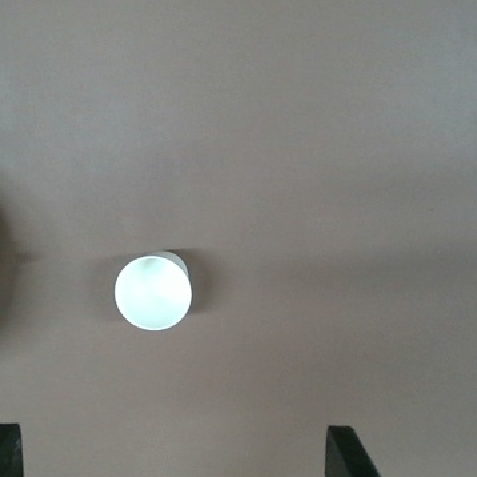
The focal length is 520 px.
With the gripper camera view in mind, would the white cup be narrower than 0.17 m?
Yep.

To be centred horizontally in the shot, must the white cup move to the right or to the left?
Right.

